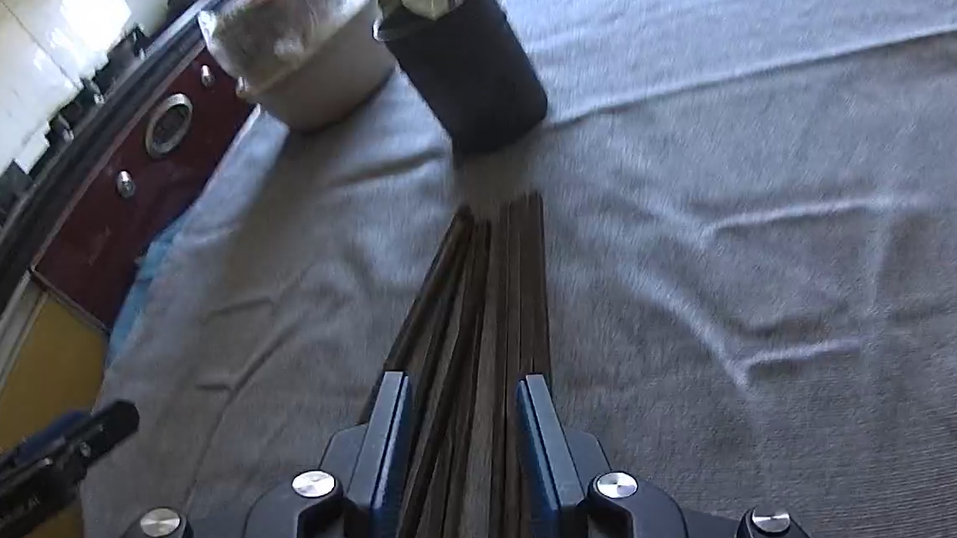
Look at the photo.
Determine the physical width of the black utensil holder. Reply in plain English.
For the black utensil holder, the width is 2.7 inches.
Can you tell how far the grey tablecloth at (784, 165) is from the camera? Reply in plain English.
From where the picture was taken, the grey tablecloth is about 8.3 inches away.
